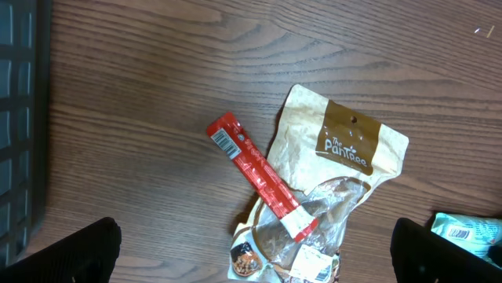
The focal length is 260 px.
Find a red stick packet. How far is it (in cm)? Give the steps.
Location: (225, 130)
Opposite edges: (217, 120), (308, 234)
Size in pixels = √((308 − 217)² + (234 − 120)²) = 146 px
Real size ≈ 15.8 cm
Distance = focal length × real size ÷ size in pixels = 260 × 15.8 ÷ 146 = 28.1 cm
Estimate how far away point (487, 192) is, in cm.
33.1
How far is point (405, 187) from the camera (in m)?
0.316
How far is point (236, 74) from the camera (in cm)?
26.3
